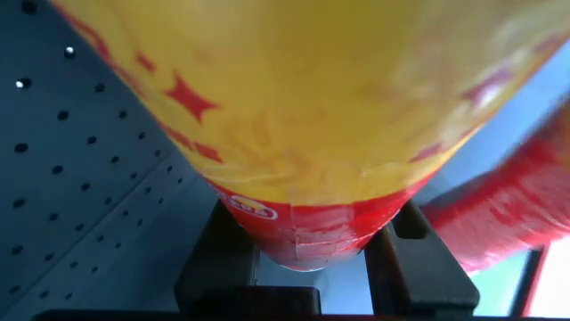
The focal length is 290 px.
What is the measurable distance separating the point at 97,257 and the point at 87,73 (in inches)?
6.00

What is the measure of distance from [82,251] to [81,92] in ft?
0.42

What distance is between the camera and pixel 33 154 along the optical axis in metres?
0.15

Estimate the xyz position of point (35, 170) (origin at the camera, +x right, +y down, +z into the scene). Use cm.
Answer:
(-13.7, 0.3, 15.9)

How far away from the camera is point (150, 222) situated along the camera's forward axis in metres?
0.26

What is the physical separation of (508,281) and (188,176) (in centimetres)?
29.5

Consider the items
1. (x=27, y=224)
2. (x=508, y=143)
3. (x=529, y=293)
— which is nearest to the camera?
(x=27, y=224)

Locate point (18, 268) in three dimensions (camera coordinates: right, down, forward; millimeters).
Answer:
(-167, 65, 182)

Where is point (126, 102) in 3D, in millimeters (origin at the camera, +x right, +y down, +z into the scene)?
(-99, -39, 181)

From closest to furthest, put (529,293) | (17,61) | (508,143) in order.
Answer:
(17,61)
(529,293)
(508,143)

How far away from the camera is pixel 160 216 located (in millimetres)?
268

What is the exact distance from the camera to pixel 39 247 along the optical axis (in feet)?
0.61

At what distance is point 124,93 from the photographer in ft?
0.58

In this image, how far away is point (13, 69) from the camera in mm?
127

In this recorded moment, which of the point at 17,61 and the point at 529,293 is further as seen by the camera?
the point at 529,293

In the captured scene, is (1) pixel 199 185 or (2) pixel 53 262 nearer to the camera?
(2) pixel 53 262

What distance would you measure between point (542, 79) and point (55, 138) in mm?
508

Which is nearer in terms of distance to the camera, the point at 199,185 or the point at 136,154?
the point at 136,154

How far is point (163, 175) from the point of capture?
0.25 metres

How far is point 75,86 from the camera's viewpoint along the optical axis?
0.497 feet

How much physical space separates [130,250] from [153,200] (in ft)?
0.16

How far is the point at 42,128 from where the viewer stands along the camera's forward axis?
15.0 cm

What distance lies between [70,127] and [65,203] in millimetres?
56
